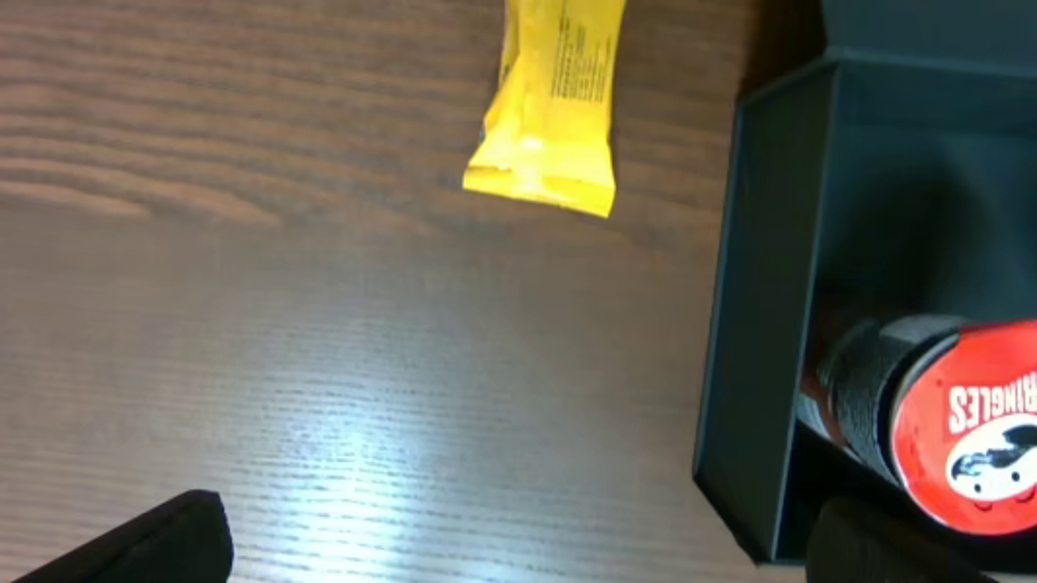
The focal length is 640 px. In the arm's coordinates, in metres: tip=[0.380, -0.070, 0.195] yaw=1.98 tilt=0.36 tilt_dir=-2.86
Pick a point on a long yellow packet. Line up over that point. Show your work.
Long yellow packet: pixel (542, 155)
Where the gripper would land: (491, 332)
Offset right in the image ≈ 0.020 m
Offset up in the image ≈ 0.079 m
Image right, in the arm's axes = (cos(yaw), sin(yaw)) = (cos(1.98), sin(1.98)) = (-0.398, 0.917)
Image up, in the arm's axes = (-sin(yaw), cos(yaw)) = (-0.917, -0.398)
Move = offset right · image right + offset up · image up = 0.020 · (-0.398, 0.917) + 0.079 · (-0.917, -0.398) = (-0.080, -0.013) m
New position = tip + move = (0.380, -0.070) + (-0.080, -0.013) = (0.300, -0.083) m
Length of the move = √((-0.080)² + (-0.013)²) = 0.081 m
Lined up before the move (within 0.02 m)? 0.081 ≥ 0.02, so no
